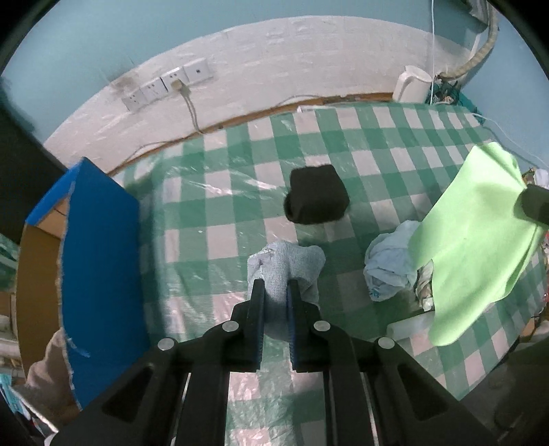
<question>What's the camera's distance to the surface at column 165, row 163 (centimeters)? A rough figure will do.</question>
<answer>Somewhere near 23 cm.</answer>
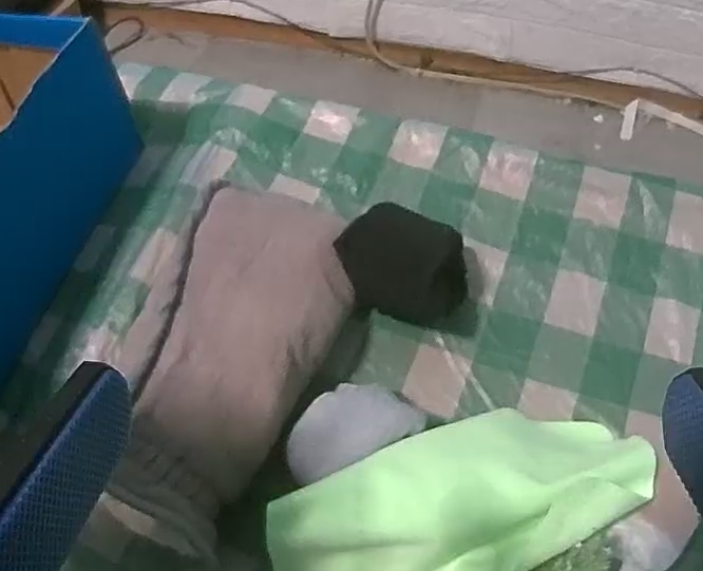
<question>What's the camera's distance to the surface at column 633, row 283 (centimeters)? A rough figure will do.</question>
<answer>Somewhere near 33 cm.</answer>
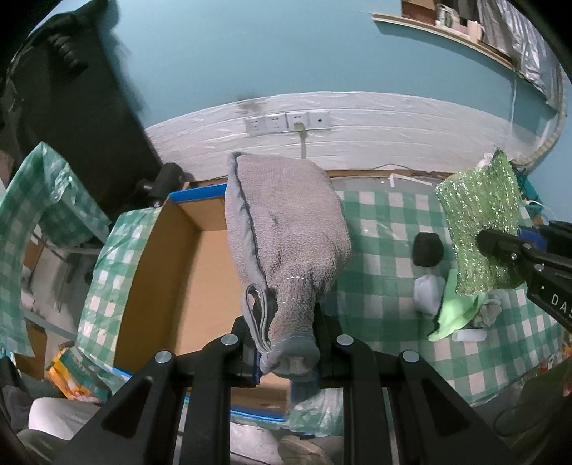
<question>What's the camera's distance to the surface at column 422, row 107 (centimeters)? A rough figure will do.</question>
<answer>Somewhere near 57 cm.</answer>
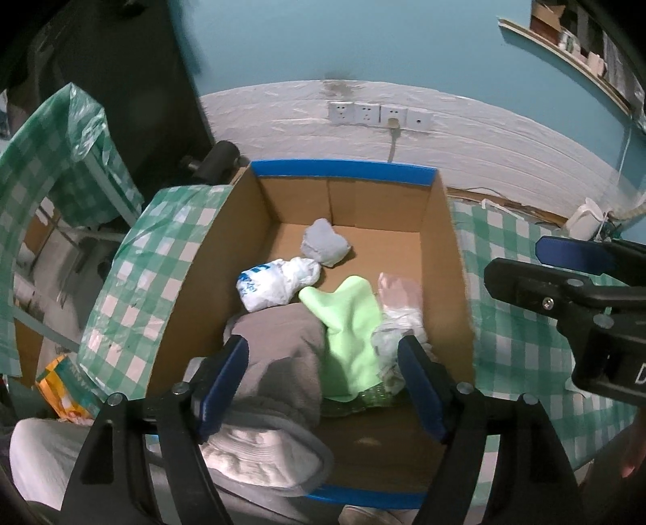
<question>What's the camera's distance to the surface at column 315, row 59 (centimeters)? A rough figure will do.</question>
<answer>Somewhere near 52 cm.</answer>
